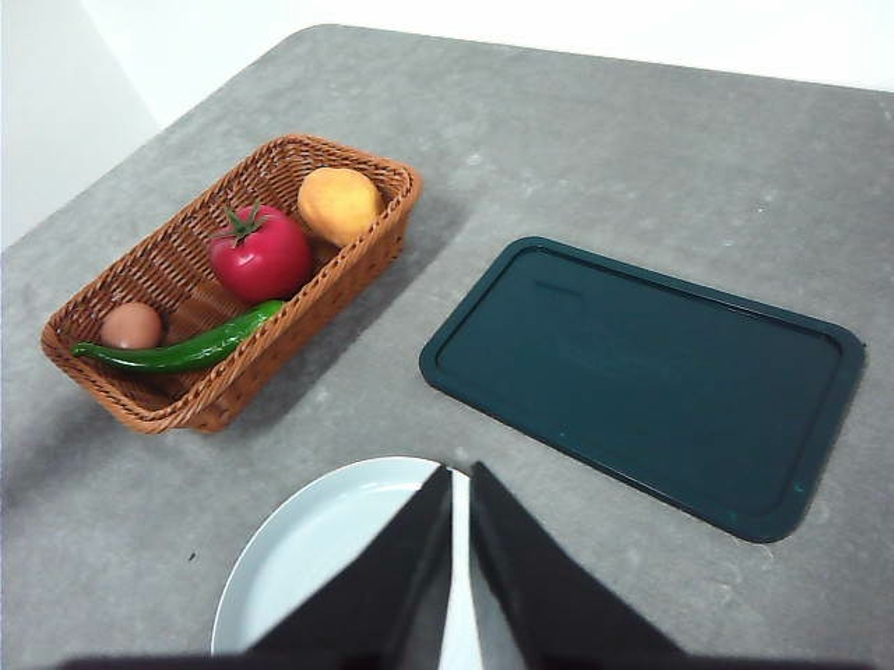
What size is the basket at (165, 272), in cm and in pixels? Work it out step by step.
Actual size ≈ 28.7 cm
Opposite edges: (104, 405), (361, 150)
Apparent size = sqrt((361 - 104)^2 + (405 - 150)^2) = 362 px
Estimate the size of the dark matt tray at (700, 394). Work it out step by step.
Actual size ≈ 26.4 cm
Opposite edges: (477, 282), (829, 450)
Apparent size = sqrt((829 - 477)^2 + (450 - 282)^2) = 390 px
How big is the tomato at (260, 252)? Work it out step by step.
Actual size ≈ 7.7 cm
Opposite edges: (210, 261), (309, 245)
Apparent size = sqrt((309 - 210)^2 + (261 - 245)^2) = 100 px
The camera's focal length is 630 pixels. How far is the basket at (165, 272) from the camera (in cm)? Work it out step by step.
Distance = focal length * actual size / apparent size = 630 * 28.7 / 362 = 49.9 cm
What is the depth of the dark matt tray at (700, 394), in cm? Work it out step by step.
Distance = focal length * actual size / apparent size = 630 * 26.4 / 390 = 42.6 cm
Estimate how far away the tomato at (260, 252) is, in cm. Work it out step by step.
Distance = focal length * actual size / apparent size = 630 * 7.7 / 100 = 48.5 cm
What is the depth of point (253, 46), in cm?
102.8
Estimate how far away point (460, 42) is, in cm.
77.3
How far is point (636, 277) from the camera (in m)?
0.474
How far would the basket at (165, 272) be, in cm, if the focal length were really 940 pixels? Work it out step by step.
Distance = focal length * actual size / apparent size = 940 * 28.7 / 362 = 74.5 cm
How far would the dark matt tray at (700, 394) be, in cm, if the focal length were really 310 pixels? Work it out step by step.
Distance = focal length * actual size / apparent size = 310 * 26.4 / 390 = 21.0 cm
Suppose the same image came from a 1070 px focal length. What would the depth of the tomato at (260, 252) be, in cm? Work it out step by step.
Distance = focal length * actual size / apparent size = 1070 * 7.7 / 100 = 82.4 cm
